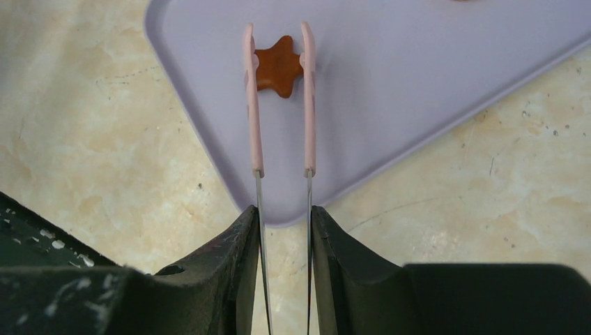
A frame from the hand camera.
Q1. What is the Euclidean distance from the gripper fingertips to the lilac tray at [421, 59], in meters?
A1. 0.145 m.

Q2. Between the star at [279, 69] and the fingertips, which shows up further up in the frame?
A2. The star at [279, 69].

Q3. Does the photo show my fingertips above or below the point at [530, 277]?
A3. Above.

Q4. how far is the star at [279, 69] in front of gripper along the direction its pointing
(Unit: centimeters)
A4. Approx. 11.2 cm.

